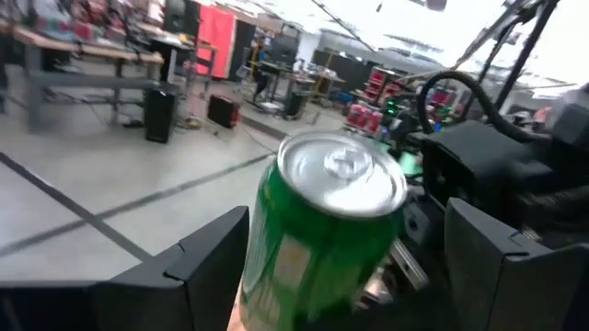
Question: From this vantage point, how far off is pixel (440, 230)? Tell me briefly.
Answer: Maybe 0.18 metres.

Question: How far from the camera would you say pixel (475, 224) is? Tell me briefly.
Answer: Maybe 0.08 metres.

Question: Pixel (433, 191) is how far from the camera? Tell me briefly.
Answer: Its depth is about 0.19 metres.

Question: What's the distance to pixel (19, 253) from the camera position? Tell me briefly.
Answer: It's 1.48 metres away.

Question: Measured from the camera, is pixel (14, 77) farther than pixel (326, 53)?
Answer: no

